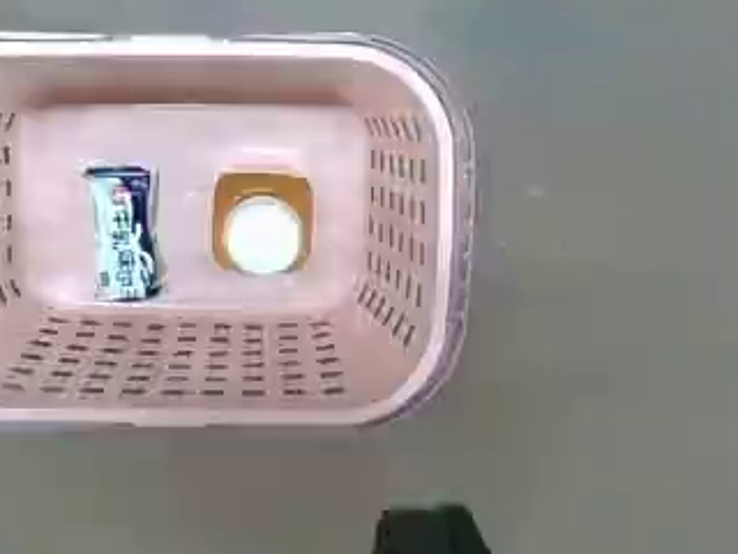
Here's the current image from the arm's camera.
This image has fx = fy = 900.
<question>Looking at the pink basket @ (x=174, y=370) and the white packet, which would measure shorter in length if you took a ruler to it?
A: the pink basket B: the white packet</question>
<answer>B</answer>
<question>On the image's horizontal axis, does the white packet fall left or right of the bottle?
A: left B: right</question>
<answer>A</answer>
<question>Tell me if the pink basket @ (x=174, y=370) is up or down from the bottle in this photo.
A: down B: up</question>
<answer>A</answer>
